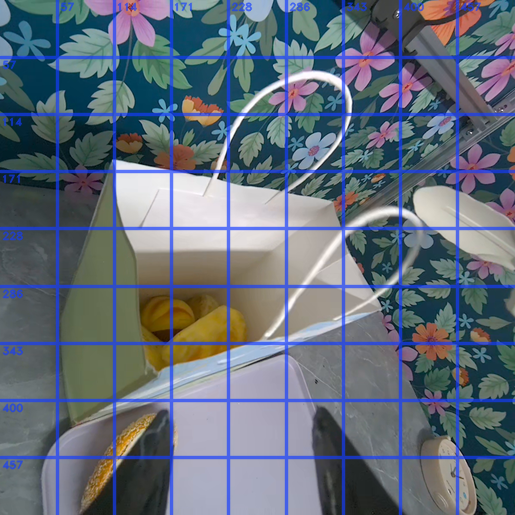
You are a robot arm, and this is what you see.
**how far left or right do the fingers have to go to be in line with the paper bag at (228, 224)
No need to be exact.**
12 mm to the left

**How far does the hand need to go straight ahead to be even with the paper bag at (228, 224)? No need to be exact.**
185 mm

